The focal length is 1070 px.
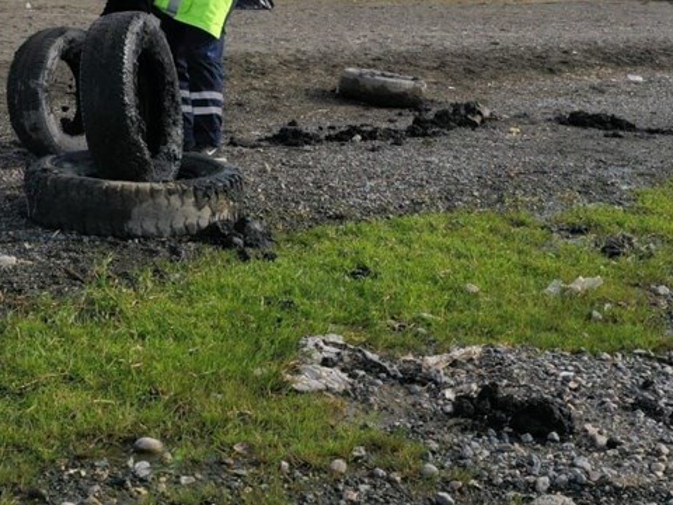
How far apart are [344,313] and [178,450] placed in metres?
1.91

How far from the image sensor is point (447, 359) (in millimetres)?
6088

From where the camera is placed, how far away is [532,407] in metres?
5.39

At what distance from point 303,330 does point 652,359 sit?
208 cm

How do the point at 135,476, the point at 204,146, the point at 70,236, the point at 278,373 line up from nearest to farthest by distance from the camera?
1. the point at 135,476
2. the point at 278,373
3. the point at 70,236
4. the point at 204,146

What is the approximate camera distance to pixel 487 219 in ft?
29.6

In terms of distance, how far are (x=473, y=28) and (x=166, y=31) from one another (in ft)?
64.7

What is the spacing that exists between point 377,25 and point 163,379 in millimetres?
22977

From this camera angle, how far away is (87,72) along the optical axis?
8107mm

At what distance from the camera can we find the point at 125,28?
818 cm

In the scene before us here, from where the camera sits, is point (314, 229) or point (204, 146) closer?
point (314, 229)

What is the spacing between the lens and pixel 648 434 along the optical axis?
17.8 feet

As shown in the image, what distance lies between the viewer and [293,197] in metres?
9.39

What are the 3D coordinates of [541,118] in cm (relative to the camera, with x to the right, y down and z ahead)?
(287, -186, 1464)

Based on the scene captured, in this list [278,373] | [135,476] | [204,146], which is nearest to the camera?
[135,476]

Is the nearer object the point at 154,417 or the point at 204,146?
the point at 154,417

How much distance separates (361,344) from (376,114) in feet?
29.3

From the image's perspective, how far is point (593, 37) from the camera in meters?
25.6

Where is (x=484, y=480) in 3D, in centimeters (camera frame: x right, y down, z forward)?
(67, 101, 488)

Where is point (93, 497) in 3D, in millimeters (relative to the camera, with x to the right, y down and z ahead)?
(-996, 995, 4596)

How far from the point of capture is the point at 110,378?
5.54 m

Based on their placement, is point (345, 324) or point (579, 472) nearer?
point (579, 472)

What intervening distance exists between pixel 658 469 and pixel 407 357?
1.63 m
